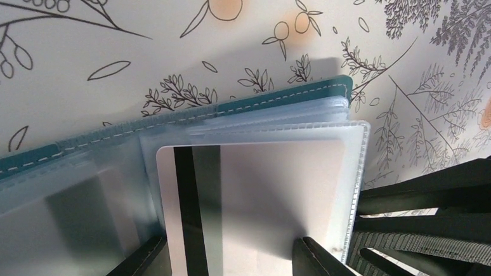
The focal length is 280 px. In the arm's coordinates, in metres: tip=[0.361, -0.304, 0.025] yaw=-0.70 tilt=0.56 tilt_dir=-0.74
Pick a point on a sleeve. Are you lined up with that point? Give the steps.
Sleeve: at (354, 165)
Where the gripper would land: (233, 250)
Gap right in the image ≈ 0.037 m
Gap up in the image ≈ 0.029 m
Image right, in the arm's axes = (cos(yaw), sin(yaw)) = (cos(-0.70), sin(-0.70)) = (0.765, -0.644)
Image up, in the arm's axes = (-sin(yaw), cos(yaw)) = (0.644, 0.765)
Move = gap right × image right + gap up × image up = 0.037 × (0.765, -0.644) + 0.029 × (0.644, 0.765) = (0.047, -0.002) m
Goal = tip + move = (0.361, -0.304) + (0.047, -0.002) = (0.408, -0.306) m
Length of the move = √(0.047² + (-0.002)²) = 0.047 m
Lined up (within 0.02 m)? 0.047 ≥ 0.02, so no
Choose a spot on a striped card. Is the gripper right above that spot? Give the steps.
Striped card: at (250, 209)
Where the gripper would land: (233, 250)
Gap right in the image ≈ 0.005 m
Gap up in the image ≈ 0.017 m
Image right, in the arm's axes = (cos(yaw), sin(yaw)) = (cos(-0.70), sin(-0.70)) = (0.765, -0.644)
Image up, in the arm's axes = (-sin(yaw), cos(yaw)) = (0.644, 0.765)
Move = gap right × image right + gap up × image up = 0.005 × (0.765, -0.644) + 0.017 × (0.644, 0.765) = (0.015, 0.010) m
Goal = tip + move = (0.361, -0.304) + (0.015, 0.010) = (0.376, -0.294) m
Length of the move = √(0.015² + 0.010²) = 0.018 m
Lined up (within 0.02 m)? 0.018 < 0.02, so yes
